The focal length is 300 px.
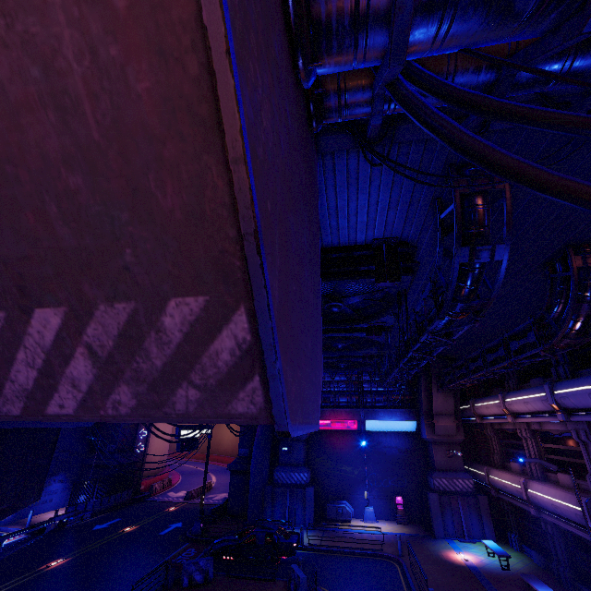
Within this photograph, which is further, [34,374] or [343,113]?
[343,113]

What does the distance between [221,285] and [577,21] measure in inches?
143

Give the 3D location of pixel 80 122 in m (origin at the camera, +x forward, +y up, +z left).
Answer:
(1.26, 0.74, 0.91)

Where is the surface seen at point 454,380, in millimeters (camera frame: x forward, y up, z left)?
(19984, -5777, -10773)

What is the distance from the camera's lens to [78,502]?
81.4ft

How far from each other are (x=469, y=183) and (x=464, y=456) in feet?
92.2

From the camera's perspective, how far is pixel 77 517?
263 inches

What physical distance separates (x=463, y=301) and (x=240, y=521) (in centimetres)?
2678

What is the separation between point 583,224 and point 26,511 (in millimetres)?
39860

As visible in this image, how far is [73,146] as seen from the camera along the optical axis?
1.30 metres

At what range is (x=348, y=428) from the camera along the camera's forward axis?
92.6 ft

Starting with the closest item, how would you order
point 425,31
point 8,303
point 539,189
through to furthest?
point 8,303, point 539,189, point 425,31

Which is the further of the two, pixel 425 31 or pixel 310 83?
pixel 310 83

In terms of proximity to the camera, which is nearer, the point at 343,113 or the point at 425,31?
the point at 425,31

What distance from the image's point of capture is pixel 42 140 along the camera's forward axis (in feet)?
4.29

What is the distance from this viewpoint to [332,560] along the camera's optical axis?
18000 mm

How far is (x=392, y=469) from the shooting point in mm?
26516

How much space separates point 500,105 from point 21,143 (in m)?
3.96

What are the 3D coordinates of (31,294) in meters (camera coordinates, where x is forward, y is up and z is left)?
(1.62, 0.01, 1.45)

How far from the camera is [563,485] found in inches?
585

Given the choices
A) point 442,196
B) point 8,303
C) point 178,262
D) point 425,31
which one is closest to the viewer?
point 178,262

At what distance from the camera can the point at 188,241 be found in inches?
54.9

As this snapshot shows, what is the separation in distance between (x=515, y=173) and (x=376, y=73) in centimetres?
198
